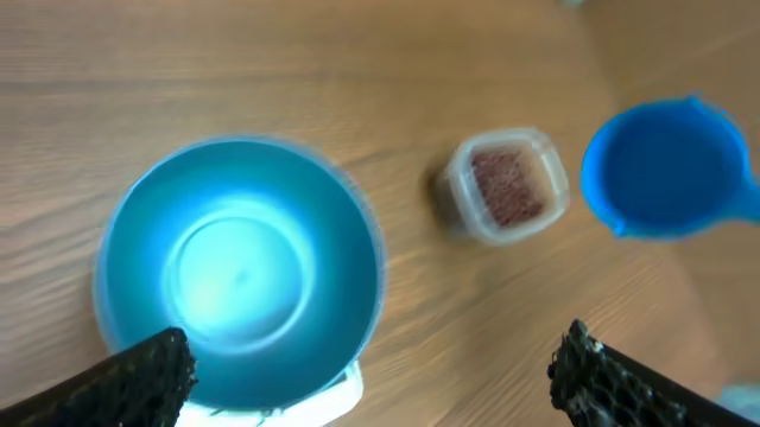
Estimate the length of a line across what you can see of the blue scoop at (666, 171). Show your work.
Physical size: about 8.8 cm
Edges: (651, 103), (681, 236)
Apparent size = sqrt((681 - 651)^2 + (236 - 103)^2) = 136 px
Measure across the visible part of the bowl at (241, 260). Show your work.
Physical size: about 16.5 cm
Edges: (125, 196), (364, 347)
Apparent size = sqrt((364 - 125)^2 + (347 - 196)^2) = 283 px
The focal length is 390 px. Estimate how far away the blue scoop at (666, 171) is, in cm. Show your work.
Distance = focal length * physical size / apparent size = 390 * 8.8 / 136 = 25.2 cm
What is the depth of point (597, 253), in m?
0.60
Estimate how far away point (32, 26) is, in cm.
28.9
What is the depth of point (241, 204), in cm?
28.9
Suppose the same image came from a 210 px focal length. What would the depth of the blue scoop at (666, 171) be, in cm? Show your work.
Distance = focal length * physical size / apparent size = 210 * 8.8 / 136 = 13.6 cm
